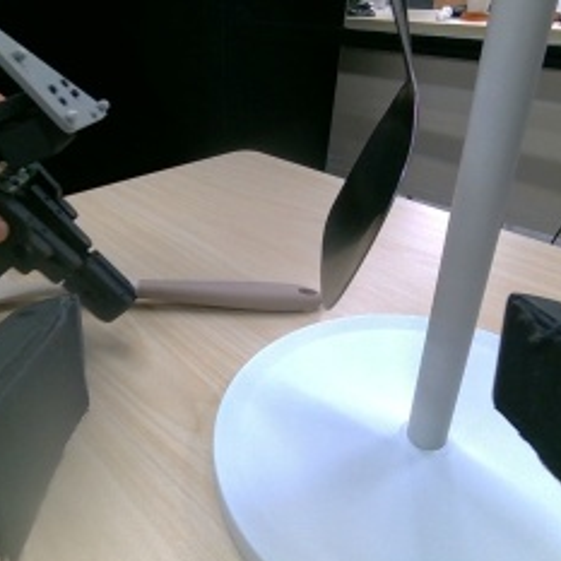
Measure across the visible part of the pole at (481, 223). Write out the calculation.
Physical size ≈ 1.7 cm
Edge pixels: (451, 217), (501, 228)
Apparent size = √((501 − 451)² + (228 − 217)²) = 51 px
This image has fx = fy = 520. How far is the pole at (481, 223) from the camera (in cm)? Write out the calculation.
Depth = focal length × physical size ÷ apparent size = 520 × 1.7 ÷ 51 = 17.3 cm
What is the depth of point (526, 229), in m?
1.395
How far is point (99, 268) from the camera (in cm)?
31.4
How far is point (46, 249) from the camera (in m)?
0.280
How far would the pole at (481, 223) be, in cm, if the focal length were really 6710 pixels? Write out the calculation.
Depth = focal length × physical size ÷ apparent size = 6710 × 1.7 ÷ 51 = 223.7 cm
